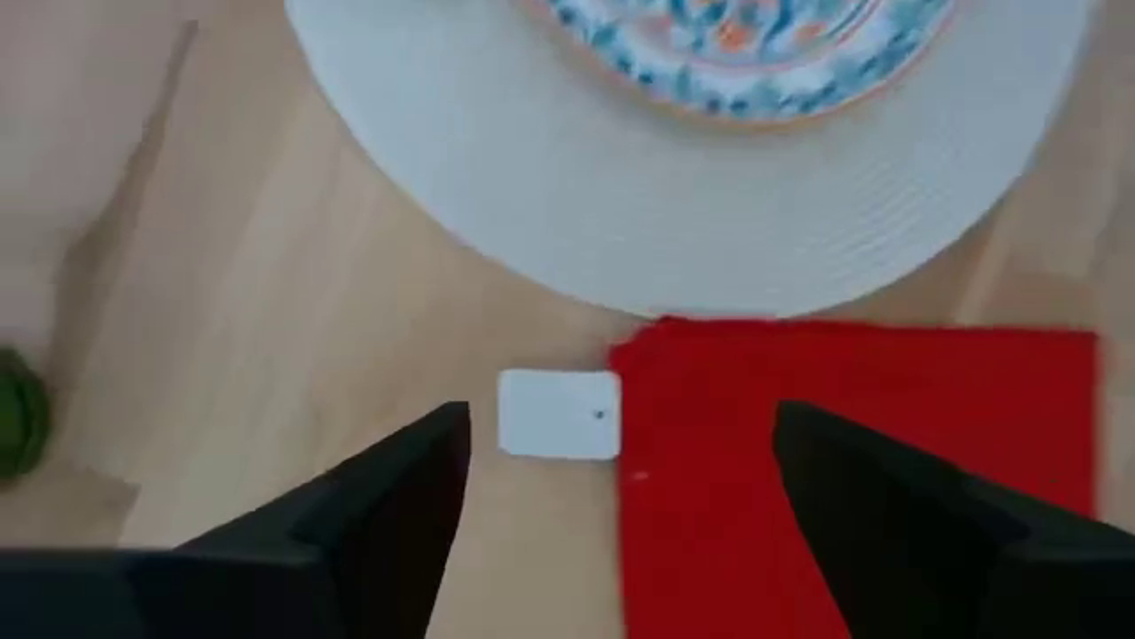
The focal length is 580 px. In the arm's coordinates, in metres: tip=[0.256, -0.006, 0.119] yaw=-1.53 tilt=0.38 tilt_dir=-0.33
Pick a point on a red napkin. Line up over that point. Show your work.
Red napkin: at (979, 393)
Where the gripper would land: (555, 374)
Offset right in the picture: about 0.194 m
Offset up in the picture: about -0.012 m
Picture right, in the arm's axes = (cos(yaw), sin(yaw)) = (cos(-1.53), sin(-1.53)) = (0.041, -0.999)
Picture up, in the arm's axes = (-sin(yaw), cos(yaw)) = (0.999, 0.041)
Move = offset right * picture right + offset up * picture up = 0.194 * (0.041, -0.999) + (-0.012) * (0.999, 0.041) = (-0.004, -0.194) m
Goal = tip + move = (0.256, -0.006) + (-0.004, -0.194) = (0.252, -0.200) m
Length of the move = sqrt((-0.004)^2 + (-0.194)^2) = 0.194 m
Lined up before moving (within 0.02 m)? 0.194 >= 0.02, so no
